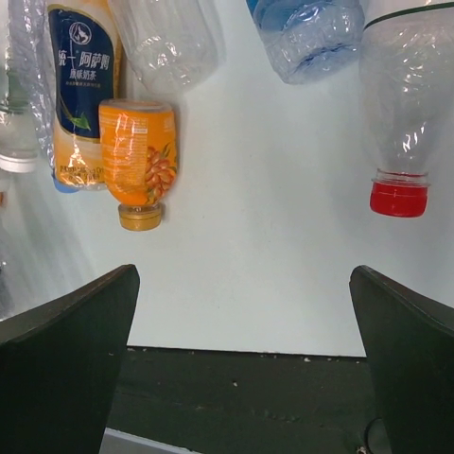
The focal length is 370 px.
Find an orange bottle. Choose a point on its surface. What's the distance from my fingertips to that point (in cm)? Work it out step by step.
Where the fingertips would meet: at (243, 271), depth ~ 14.9 cm
Orange bottle: at (138, 128), depth ~ 30.5 cm
Ahead = object depth - fingertip depth = 30.5 - 14.9 = 15.6 cm
Right of the fingertips ~ -8.8 cm
Down from the fingertips ~ -10.1 cm
Distance = sqrt(ahead**2 + right**2 + down**2) = sqrt(15.6**2 + (-8.8)**2 + (-10.1)**2) = 20.6 cm
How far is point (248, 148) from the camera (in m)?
0.309
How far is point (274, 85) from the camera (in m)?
0.285
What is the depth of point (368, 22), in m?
0.195
